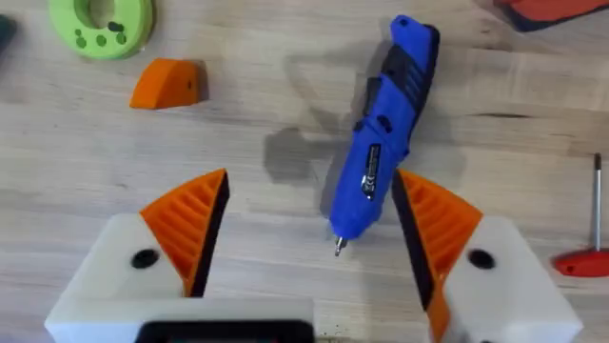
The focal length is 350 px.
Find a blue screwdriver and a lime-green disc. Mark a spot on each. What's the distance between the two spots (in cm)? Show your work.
Blue screwdriver: at (381, 162), depth: about 30.5 cm
Lime-green disc: at (100, 22), depth: about 32.7 cm
Difference across the image: about 29.1 cm
Depth difference = 32.7 - 30.5 = 2.2 cm
Straight-line distance = sqrt(difference across the image^2 + depth difference^2) = sqrt(29.1^2 + 2.2^2) = 29.2 cm
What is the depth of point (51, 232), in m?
0.382
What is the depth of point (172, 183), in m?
0.362
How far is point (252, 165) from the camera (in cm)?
35.4
